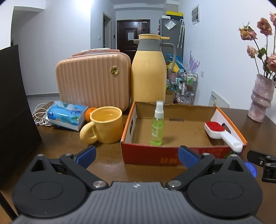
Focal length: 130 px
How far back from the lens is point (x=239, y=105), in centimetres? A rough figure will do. 88 cm.
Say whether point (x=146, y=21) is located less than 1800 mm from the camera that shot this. No.
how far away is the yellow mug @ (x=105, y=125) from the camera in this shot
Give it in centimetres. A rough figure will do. 33 cm.
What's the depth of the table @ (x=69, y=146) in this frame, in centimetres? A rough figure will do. 34 cm.
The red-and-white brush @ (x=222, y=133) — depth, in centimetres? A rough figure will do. 30 cm.
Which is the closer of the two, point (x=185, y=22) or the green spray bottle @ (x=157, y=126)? The green spray bottle @ (x=157, y=126).
